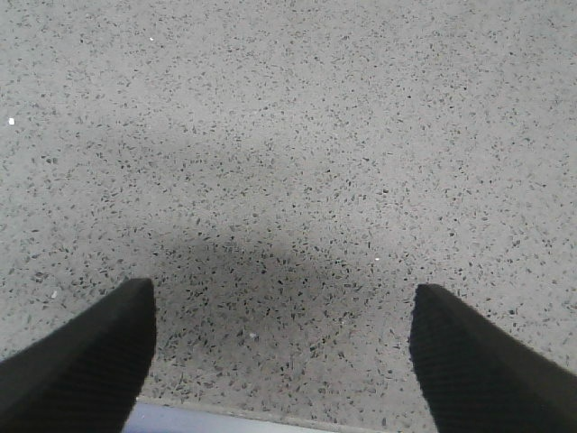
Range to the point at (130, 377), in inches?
around 4 in

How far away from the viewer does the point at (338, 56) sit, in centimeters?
around 31 cm

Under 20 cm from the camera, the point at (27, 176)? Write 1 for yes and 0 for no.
0

